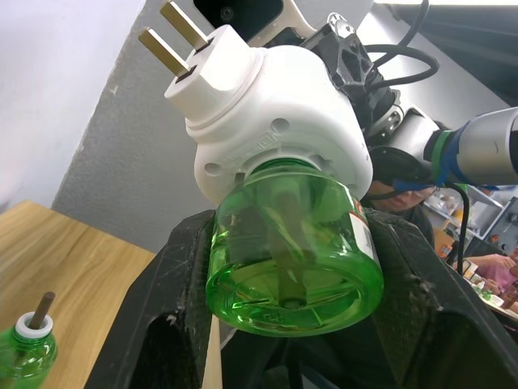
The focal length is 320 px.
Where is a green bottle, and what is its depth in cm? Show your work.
Position in the image: (295, 271)
Opposite edges: (211, 247), (373, 247)
Size in pixels = 373 − 211 = 162 px
Real size ≈ 3.6 cm
Depth = focal length × real size / size in pixels = 320 × 3.6 / 162 = 7.1 cm
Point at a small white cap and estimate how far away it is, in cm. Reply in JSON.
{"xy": [22, 328], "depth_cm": 20.2}
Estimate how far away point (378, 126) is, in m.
0.285
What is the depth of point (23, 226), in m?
0.394
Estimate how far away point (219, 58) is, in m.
0.092
